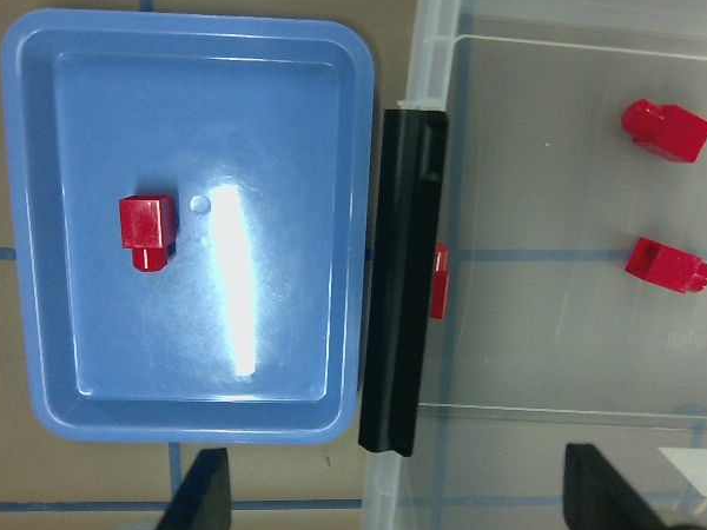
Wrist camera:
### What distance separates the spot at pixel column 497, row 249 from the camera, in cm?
Approx. 45.4cm.

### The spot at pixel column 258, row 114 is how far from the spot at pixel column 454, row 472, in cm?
Approx. 36.1cm.

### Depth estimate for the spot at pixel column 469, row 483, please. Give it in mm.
Approx. 508mm.

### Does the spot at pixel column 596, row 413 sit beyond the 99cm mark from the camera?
No.

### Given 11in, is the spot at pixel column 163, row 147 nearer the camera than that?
No.

